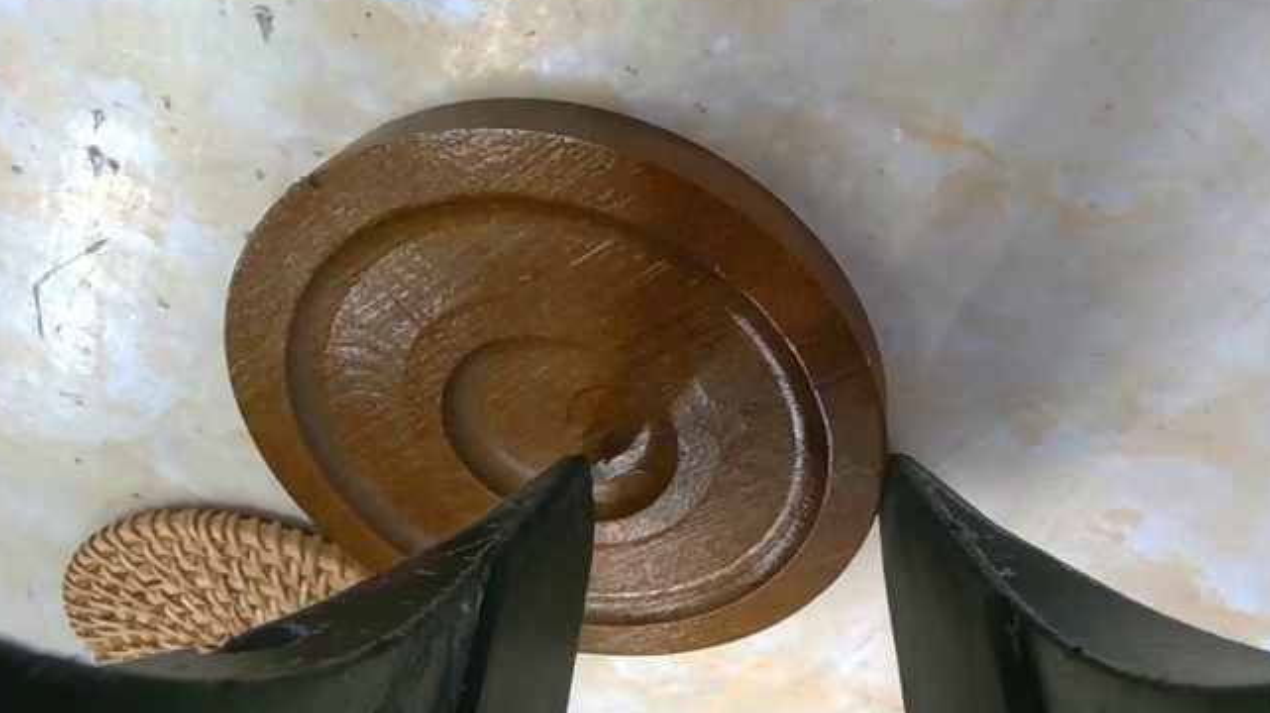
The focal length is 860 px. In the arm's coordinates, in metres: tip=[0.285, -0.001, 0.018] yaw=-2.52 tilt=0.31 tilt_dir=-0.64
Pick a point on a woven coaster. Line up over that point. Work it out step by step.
Woven coaster: at (181, 577)
Where the gripper would land: (734, 474)
Error right in the picture ≈ -0.123 m
Error up in the picture ≈ -0.045 m
Picture right, in the arm's axes = (cos(yaw), sin(yaw)) = (cos(-2.52), sin(-2.52)) = (-0.813, -0.582)
Picture up, in the arm's axes = (-sin(yaw), cos(yaw)) = (0.582, -0.813)
Move = error right * picture right + error up * picture up = -0.123 * (-0.813, -0.582) + (-0.045) * (0.582, -0.813) = (0.074, 0.108) m
Target = tip + move = (0.285, -0.001) + (0.074, 0.108) = (0.359, 0.107) m
Distance to move = sqrt(0.074^2 + 0.108^2) = 0.131 m
Lined up to begin with (within 0.02 m)? 0.131 >= 0.02, so no
